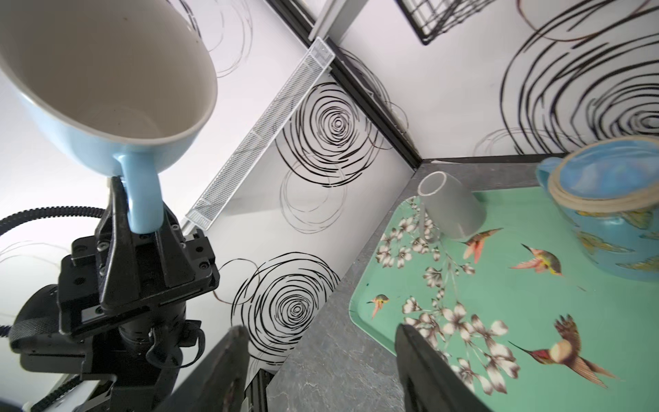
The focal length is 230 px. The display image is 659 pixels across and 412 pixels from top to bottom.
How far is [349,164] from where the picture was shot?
66.4cm

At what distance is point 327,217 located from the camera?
2.178 ft

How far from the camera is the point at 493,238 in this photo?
14.56 inches

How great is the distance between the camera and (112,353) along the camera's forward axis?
0.234 metres

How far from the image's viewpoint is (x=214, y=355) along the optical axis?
74 millimetres

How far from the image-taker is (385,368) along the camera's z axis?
0.385 meters

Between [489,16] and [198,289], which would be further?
[489,16]

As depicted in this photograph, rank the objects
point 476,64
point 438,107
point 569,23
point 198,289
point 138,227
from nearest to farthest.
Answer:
point 138,227 < point 198,289 < point 569,23 < point 476,64 < point 438,107

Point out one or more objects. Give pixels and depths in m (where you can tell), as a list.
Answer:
- blue patterned glass mug [605,213]
- upturned grey cup [451,206]: 0.382 m

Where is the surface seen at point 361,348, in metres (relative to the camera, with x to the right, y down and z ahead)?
(0.076, 0.260, 0.446)

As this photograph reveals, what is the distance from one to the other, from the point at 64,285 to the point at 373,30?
0.587m

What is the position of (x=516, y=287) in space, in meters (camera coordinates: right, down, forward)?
(0.260, 0.104, 0.307)

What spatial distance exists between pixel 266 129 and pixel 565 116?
53.9 cm

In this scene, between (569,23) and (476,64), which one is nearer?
(569,23)

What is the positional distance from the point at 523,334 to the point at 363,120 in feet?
1.802

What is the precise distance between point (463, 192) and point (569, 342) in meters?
0.211

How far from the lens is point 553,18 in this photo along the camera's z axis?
0.286 metres

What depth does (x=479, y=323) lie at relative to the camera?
0.316 meters
